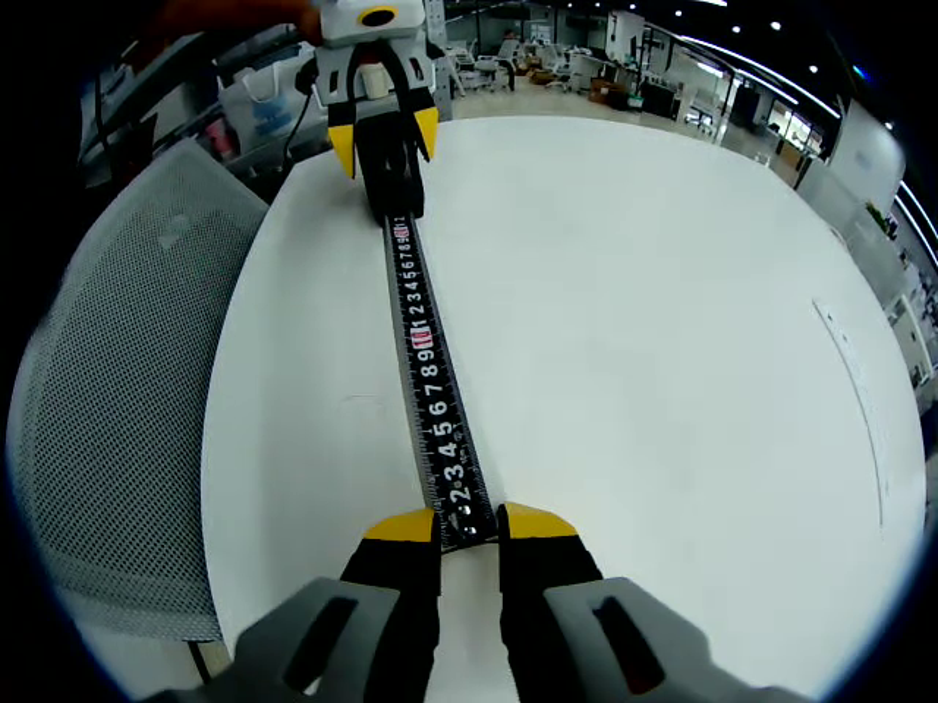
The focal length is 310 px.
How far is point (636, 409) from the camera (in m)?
0.146
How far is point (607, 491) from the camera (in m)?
0.127
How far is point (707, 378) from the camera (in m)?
0.151
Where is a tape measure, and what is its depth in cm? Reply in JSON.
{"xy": [447, 462], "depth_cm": 12.8}
